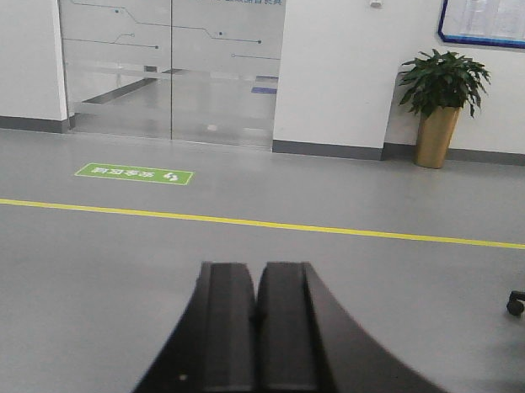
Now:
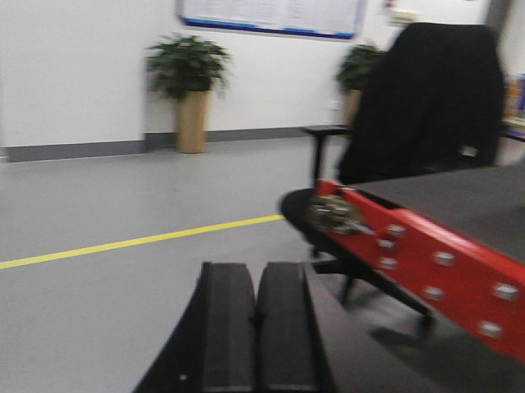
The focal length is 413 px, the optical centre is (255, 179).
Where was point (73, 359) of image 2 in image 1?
[152, 310]
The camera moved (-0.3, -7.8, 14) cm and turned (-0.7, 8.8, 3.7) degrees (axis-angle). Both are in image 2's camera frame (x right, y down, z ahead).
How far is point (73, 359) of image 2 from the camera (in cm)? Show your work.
Match in image 1: (152, 310)
Lens distortion: small
Corrected for the turn = (152, 310) rotated by (0.7, -8.8, -3.7) degrees = (91, 320)
Parallax in y = 320 - 359 = -39 px
Pixels from centre = 320 - 179 = 141 px
Depth = (focal length * move down - pixels from centre * move ahead) / parallax = (413 * (-7.8) - 141 * 14) / (-39) = (-3221.4 - 1974) / (-39) = -5195.4 / (-39) = 133.2 cm
